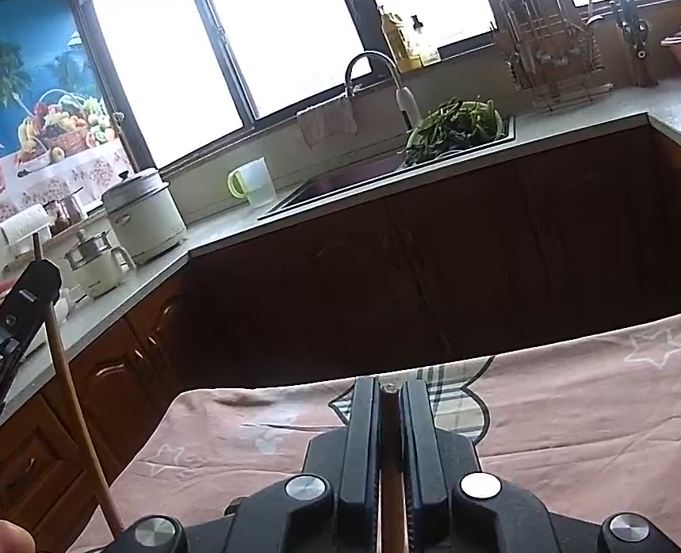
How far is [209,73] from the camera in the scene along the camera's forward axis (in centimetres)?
209.0

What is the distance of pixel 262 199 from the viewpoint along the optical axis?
5.932 ft

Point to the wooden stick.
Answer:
(81,426)

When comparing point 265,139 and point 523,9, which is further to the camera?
point 265,139

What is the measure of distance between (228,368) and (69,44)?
1822 millimetres

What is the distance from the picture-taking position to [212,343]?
1.603 m

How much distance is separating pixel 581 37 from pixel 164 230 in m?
1.557

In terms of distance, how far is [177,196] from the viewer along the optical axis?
2.245 meters

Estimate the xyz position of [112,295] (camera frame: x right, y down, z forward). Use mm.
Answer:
(-740, 63, 1465)

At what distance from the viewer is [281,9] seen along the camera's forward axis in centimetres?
186.6

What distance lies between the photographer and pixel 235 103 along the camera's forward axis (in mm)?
2095

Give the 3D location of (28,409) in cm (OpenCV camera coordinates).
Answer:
(-75.1, 31.6, 96.2)

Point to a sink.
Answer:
[365, 177]

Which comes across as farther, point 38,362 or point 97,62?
point 97,62

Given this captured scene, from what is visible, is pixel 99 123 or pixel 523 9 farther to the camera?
pixel 99 123

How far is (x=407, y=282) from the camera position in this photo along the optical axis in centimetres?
137.3

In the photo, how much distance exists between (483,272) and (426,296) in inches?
7.14

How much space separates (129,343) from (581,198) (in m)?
1.278

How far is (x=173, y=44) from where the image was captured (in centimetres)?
207.9
